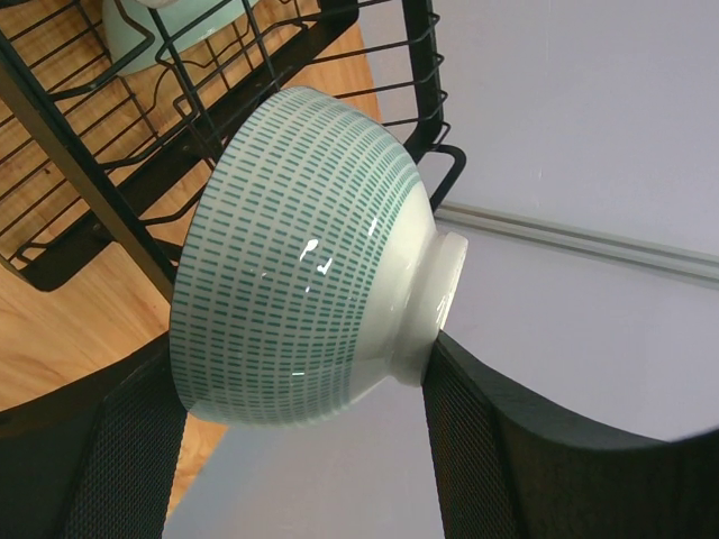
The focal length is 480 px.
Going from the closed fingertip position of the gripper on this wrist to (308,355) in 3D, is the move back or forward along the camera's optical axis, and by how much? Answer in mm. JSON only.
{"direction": "back", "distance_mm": 33}

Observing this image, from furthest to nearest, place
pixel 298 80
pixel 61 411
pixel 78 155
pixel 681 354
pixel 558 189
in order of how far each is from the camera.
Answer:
pixel 558 189 → pixel 681 354 → pixel 298 80 → pixel 78 155 → pixel 61 411

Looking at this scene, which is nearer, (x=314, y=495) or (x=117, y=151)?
(x=117, y=151)

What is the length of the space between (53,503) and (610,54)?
0.607 meters

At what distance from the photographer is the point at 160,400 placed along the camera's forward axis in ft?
0.363

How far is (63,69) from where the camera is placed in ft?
1.091

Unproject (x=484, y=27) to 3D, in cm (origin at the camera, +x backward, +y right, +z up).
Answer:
(-56.1, 14.3, 27.8)

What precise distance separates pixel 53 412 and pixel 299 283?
54mm

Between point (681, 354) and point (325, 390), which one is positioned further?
point (681, 354)

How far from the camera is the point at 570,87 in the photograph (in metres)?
0.569

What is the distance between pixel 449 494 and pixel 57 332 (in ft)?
1.258

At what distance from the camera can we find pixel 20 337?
0.357 m

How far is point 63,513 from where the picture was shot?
0.071 metres

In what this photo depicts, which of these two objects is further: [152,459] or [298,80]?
[298,80]

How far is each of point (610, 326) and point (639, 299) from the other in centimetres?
5.8

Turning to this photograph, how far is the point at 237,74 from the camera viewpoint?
1.507 feet

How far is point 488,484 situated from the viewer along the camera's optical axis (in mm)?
84

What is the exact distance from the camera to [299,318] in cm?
11.1

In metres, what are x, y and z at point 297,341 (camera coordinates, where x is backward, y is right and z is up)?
(-0.113, -0.015, -0.017)

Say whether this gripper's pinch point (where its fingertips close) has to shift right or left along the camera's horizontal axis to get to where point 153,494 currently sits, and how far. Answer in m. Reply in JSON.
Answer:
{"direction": "left", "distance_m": 0.031}

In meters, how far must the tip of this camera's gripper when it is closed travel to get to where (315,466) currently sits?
0.514

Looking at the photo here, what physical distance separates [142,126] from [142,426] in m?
0.353

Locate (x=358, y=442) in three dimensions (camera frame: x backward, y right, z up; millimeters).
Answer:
(-613, -2, -219)

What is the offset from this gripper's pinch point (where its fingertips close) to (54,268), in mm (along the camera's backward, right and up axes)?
(-166, -192, 19)

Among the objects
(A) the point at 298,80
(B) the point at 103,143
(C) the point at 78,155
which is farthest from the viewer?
(A) the point at 298,80

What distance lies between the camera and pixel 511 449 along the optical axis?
2.90 inches
